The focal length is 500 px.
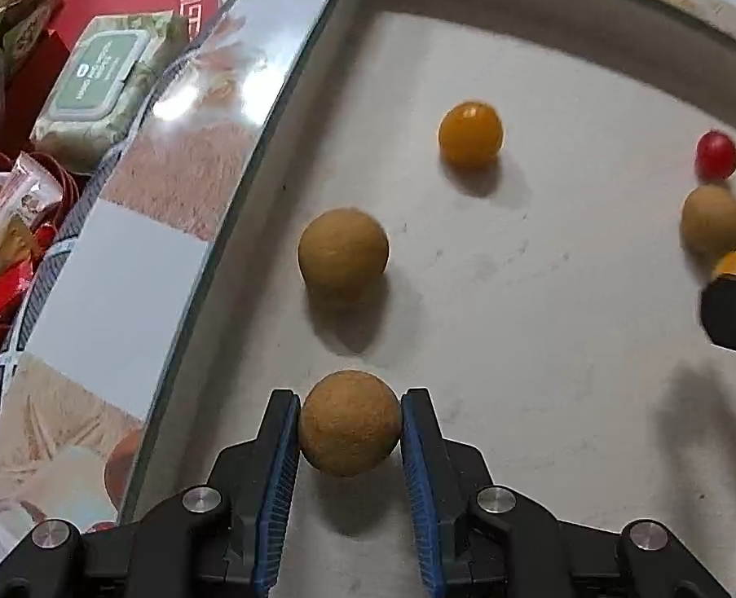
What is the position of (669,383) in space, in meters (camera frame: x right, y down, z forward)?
(0.102, 0.029, 0.146)

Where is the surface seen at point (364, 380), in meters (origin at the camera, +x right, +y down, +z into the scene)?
(-0.001, 0.019, 0.114)

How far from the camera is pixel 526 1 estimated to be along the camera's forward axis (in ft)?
0.588

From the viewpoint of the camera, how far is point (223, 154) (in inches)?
6.63

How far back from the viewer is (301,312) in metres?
0.150

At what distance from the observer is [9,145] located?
1.077 ft

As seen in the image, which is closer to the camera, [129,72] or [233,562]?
[233,562]

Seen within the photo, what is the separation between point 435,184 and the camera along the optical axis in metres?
0.162

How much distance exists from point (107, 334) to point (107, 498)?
0.054m

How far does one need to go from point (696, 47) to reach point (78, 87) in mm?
416

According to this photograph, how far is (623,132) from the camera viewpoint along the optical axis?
0.173m

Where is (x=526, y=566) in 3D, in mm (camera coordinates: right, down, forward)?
(23, 39, 64)

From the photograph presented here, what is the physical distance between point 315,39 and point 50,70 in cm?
36.6

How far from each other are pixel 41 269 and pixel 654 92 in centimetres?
26.3

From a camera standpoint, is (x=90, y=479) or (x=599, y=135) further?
(x=599, y=135)

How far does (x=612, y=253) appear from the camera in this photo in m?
0.158

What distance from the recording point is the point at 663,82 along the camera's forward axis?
183 mm

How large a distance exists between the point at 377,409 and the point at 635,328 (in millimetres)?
97

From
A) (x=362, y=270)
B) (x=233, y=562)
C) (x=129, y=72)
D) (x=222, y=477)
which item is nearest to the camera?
(x=233, y=562)

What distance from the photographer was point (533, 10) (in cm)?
18.3

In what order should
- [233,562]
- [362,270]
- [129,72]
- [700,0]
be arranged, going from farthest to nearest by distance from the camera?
[129,72], [700,0], [362,270], [233,562]

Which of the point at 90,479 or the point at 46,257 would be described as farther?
the point at 46,257

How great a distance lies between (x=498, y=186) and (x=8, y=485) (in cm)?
20.1
